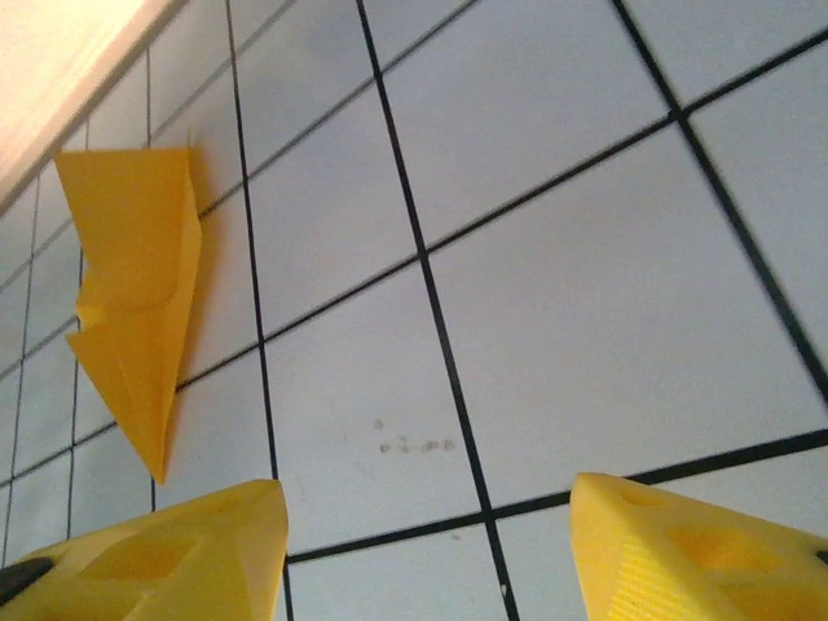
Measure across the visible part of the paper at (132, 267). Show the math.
Physical size ≈ 18.7 cm
Endpoints: (125, 152), (145, 463)
Size in the image = sqrt((145 - 125)^2 + (463 - 152)^2) = 312 px
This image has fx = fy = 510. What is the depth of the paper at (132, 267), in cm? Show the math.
Distance from the camera = focal length * physical size / size in the image = 510 * 18.7 / 312 = 30.6 cm
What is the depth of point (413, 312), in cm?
20.3
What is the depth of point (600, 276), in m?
0.163
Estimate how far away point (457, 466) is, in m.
0.178
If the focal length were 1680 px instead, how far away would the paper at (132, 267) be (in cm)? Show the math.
Distance from the camera = focal length * physical size / size in the image = 1680 * 18.7 / 312 = 100.7 cm
